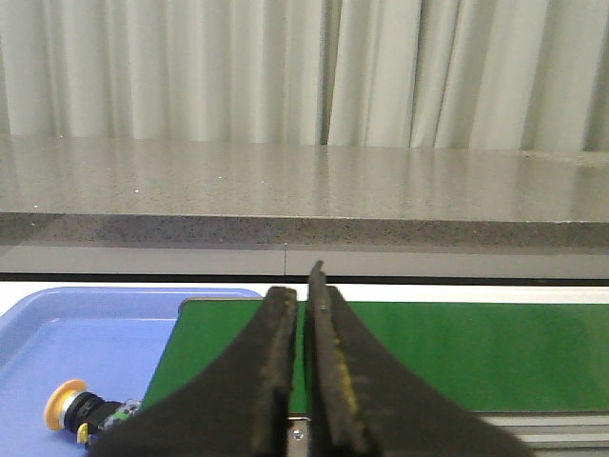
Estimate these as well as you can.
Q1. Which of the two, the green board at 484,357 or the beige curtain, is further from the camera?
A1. beige curtain

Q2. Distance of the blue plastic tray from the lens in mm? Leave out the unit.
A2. 486

